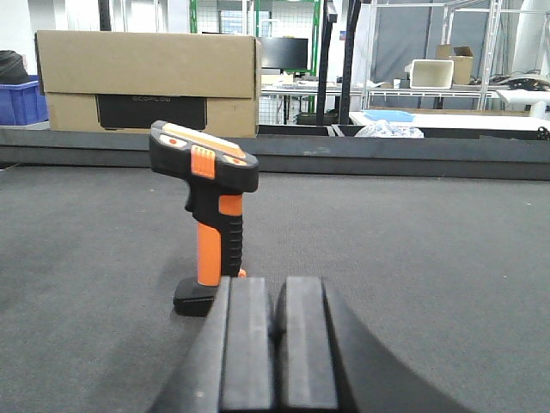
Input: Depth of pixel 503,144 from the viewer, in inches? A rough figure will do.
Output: roughly 37 in
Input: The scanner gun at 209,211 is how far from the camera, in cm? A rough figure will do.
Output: roughly 41 cm
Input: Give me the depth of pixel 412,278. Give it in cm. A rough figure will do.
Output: roughly 51 cm
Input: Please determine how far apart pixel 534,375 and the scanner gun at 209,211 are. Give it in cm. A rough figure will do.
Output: roughly 31 cm
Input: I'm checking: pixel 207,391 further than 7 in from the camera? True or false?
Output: false
